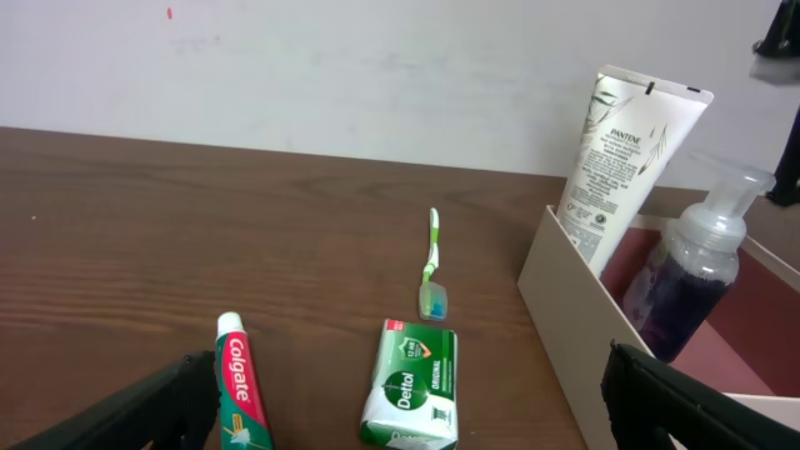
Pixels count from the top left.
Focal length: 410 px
with the toothbrush at pixel (433, 265) stationary, does the gripper need to move left to line up with it? Return a boolean. False
Which side of the jaws is the toothpaste tube at pixel (238, 394) on in the picture, left or right? Left.
In the camera's frame, what displacement brings the toothpaste tube at pixel (238, 394) to where the green soap packet at pixel (410, 400) is? Give left/right, up/down and forward/back. 104 mm right; 4 mm down; 2 mm forward.
If the robot picked up the toothbrush at pixel (433, 265) and carried it over to the toothpaste tube at pixel (238, 394), would it move up or down in the image? Down.
If the robot picked up the toothbrush at pixel (433, 265) and carried it to the green soap packet at pixel (410, 400), would that object end up farther from the camera or closer to it than where it started? Closer.
